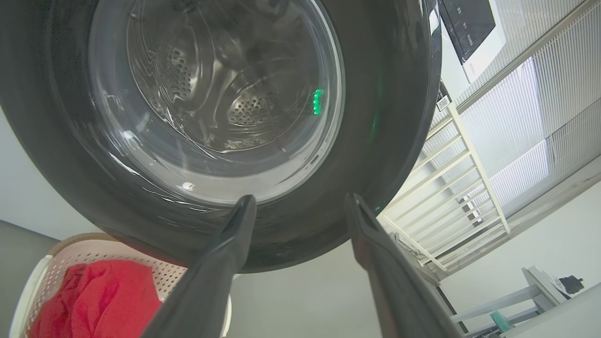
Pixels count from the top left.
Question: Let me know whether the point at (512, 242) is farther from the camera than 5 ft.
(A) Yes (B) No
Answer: A

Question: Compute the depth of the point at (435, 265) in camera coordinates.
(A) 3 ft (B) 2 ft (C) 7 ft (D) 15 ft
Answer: C

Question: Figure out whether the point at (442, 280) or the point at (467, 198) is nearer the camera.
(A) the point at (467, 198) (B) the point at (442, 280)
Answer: A

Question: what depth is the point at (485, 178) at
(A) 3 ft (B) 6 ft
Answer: B

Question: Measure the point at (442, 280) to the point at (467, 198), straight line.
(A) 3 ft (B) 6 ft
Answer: A

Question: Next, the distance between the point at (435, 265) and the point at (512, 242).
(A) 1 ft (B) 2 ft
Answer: B

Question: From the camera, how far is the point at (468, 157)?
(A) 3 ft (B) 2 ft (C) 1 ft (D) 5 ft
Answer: D

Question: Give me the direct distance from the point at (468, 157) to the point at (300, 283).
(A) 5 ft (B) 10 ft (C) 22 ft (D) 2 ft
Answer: A

